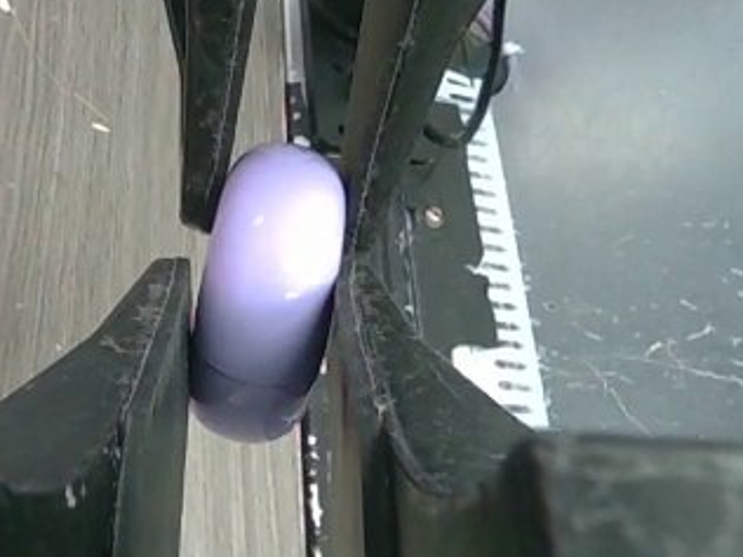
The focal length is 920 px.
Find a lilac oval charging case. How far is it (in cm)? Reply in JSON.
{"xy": [280, 212], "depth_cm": 13.5}
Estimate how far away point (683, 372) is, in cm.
49.3
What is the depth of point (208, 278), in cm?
13.6
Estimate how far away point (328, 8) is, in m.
0.512
